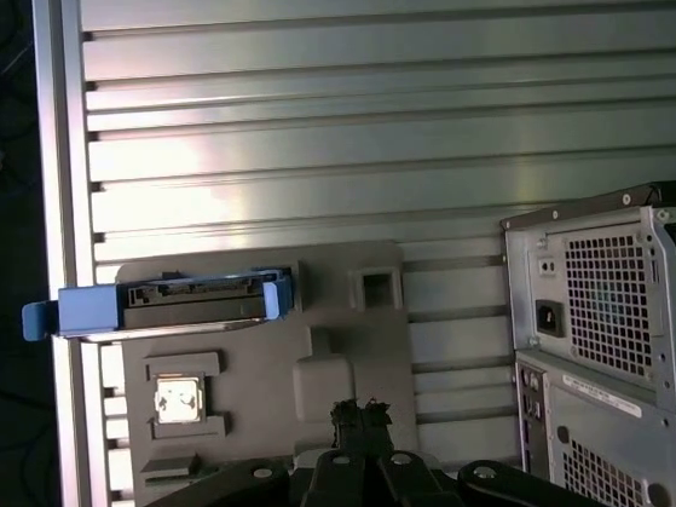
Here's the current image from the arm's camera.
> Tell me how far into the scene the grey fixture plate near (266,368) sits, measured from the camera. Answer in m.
0.360
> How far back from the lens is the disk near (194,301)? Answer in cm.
21.4
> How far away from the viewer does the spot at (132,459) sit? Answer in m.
0.352
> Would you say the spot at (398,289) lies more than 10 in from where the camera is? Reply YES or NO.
YES
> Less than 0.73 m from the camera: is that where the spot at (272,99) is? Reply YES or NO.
YES
